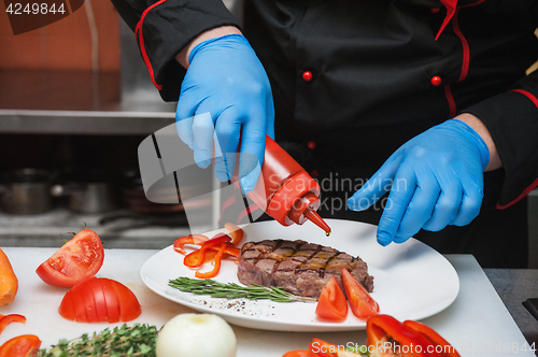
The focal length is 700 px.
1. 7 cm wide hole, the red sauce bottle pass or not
Yes
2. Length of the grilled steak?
13.2 cm
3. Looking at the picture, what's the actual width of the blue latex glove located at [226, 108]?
9.6 cm
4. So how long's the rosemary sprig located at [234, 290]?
13.8 cm
